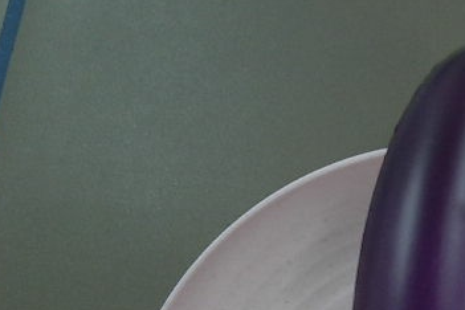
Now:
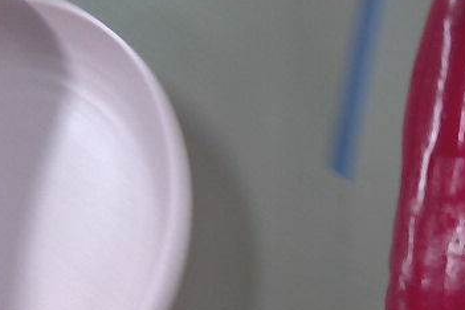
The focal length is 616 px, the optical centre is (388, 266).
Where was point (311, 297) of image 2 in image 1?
out of view
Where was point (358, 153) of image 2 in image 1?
out of view
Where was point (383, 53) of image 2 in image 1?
out of view
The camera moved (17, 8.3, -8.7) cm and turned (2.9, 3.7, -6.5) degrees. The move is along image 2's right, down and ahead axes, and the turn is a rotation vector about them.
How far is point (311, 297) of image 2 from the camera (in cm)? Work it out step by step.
Same point in image 1: out of view, so can't triangulate
Depth by eye: about 28.2 cm
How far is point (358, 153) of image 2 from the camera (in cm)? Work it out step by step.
Same point in image 1: out of view, so can't triangulate
Depth by eye: about 30.0 cm
